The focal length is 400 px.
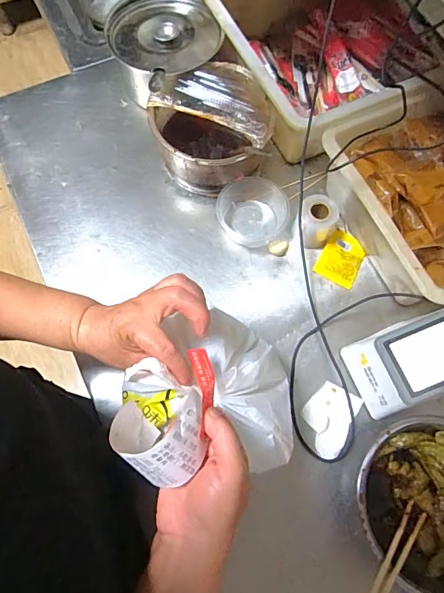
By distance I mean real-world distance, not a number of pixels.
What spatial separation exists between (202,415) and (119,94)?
1.914ft

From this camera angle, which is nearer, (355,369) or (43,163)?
(355,369)

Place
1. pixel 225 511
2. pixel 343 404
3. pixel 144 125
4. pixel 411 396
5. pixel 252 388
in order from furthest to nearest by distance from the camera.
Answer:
pixel 144 125 > pixel 343 404 > pixel 411 396 > pixel 252 388 > pixel 225 511

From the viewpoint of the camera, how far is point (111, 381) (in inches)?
24.21

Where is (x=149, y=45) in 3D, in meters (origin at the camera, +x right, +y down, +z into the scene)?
(-0.108, -0.375, 0.603)

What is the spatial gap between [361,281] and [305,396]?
0.618 ft

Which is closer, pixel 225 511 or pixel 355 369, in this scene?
pixel 225 511

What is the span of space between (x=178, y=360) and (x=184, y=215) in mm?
339

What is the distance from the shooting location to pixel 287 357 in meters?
0.56

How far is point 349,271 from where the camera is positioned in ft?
1.95

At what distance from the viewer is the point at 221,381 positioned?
14.88 inches

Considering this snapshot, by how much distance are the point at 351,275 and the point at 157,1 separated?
0.53 meters

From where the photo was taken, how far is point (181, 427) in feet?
1.02

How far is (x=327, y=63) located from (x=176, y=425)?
658 millimetres

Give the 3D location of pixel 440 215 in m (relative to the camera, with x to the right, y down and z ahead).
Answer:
(0.275, -0.102, 0.507)

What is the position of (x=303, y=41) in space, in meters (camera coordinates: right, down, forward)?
(0.143, -0.449, 0.711)

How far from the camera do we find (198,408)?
0.33 m

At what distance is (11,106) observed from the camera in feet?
2.22

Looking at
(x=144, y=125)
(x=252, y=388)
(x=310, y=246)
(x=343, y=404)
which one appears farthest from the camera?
(x=144, y=125)

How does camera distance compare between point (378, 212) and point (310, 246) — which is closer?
point (378, 212)

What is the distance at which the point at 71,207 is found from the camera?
0.62 meters

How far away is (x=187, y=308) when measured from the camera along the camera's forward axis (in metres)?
0.33

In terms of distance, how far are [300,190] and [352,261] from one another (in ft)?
0.48
